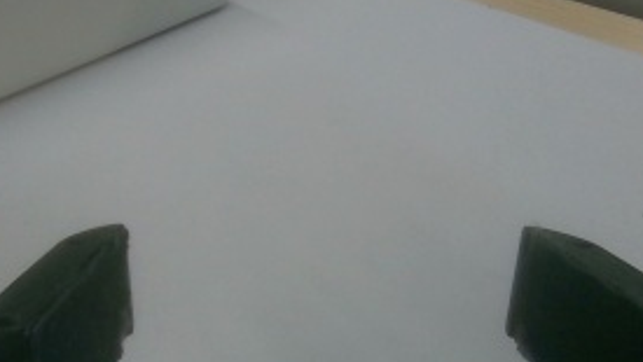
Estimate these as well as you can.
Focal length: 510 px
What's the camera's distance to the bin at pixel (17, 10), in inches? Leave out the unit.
11.9

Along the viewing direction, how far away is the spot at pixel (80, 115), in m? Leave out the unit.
0.313

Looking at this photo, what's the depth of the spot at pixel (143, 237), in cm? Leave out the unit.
23.9

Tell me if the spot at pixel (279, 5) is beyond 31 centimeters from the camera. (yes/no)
yes

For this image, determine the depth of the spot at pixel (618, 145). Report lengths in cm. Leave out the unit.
28.2

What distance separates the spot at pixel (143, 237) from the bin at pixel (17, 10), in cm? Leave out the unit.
17.8

